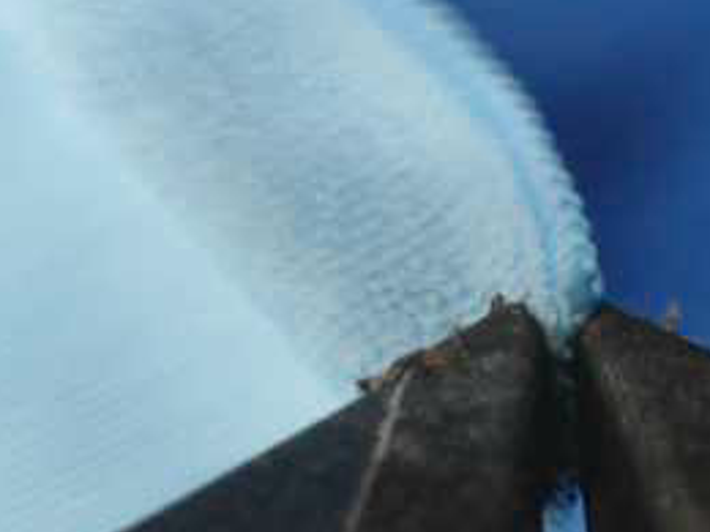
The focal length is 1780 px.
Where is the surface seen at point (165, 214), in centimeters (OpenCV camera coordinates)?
(-2.5, -0.7, 23.5)

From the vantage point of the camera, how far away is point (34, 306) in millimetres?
239

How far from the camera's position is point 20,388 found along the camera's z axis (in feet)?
0.780

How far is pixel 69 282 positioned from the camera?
0.238 metres

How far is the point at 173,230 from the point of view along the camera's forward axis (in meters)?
0.235

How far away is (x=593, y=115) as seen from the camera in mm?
250

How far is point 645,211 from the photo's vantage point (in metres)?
0.246

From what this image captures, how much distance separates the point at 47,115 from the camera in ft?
0.791

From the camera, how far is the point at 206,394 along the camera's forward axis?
232 mm

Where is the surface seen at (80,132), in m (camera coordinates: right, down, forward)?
(-0.036, -0.018, 0.239)

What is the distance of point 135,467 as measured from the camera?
233 mm
